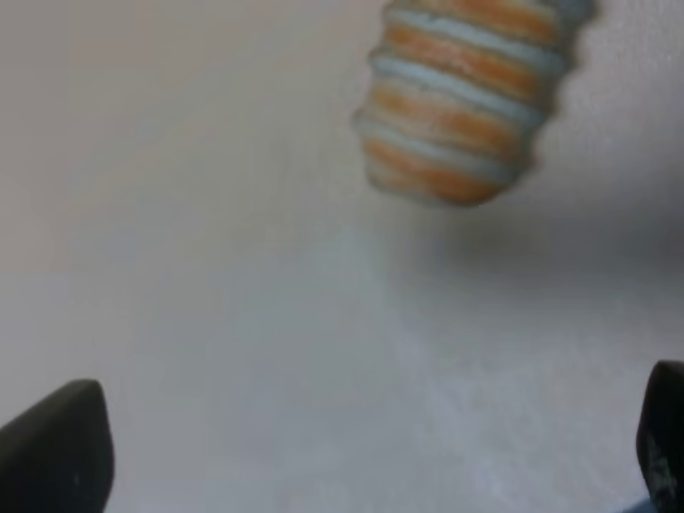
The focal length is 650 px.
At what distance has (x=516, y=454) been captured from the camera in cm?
24.1

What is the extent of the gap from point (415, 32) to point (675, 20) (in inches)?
3.48

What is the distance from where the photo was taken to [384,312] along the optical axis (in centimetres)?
24.2

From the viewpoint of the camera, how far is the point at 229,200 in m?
0.245

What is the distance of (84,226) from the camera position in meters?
0.251

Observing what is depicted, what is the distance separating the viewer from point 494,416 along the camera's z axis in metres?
0.241

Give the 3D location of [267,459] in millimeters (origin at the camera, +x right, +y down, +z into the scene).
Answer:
(-28, 80, 252)

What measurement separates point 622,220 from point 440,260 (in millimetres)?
64

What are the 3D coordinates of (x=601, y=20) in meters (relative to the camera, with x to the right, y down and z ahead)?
(0.090, -0.080, 0.226)

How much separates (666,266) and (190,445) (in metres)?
0.188

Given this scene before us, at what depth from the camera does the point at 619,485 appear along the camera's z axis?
0.783 ft

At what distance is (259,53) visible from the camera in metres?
0.239

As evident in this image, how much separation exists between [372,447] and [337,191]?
0.320ft

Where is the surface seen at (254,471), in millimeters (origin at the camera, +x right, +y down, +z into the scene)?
(-33, 85, 253)

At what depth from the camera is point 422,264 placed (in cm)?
23.9

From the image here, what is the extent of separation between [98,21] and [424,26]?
4.75 inches

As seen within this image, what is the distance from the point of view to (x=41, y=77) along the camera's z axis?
0.248 m

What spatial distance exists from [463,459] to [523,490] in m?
0.024
